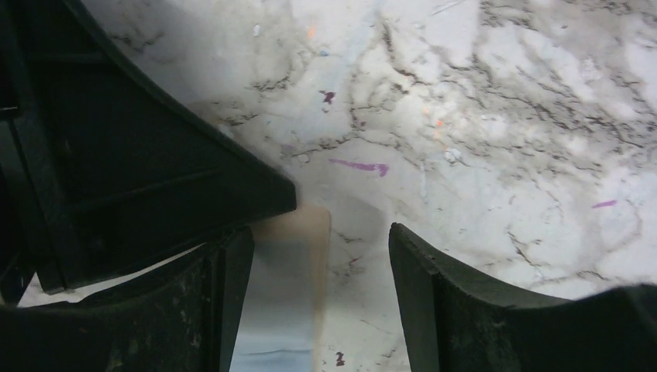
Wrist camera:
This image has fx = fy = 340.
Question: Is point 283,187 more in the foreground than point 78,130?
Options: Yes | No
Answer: No

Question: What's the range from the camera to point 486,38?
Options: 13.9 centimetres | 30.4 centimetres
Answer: 13.9 centimetres

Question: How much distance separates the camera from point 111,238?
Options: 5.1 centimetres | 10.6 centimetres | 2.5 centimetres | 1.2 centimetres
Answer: 10.6 centimetres

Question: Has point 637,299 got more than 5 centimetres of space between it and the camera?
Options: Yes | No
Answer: No

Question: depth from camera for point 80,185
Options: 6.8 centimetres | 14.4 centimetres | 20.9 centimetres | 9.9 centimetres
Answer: 9.9 centimetres

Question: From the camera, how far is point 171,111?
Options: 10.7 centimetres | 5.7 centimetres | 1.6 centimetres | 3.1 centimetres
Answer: 10.7 centimetres

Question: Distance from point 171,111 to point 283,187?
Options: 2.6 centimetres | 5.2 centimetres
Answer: 5.2 centimetres

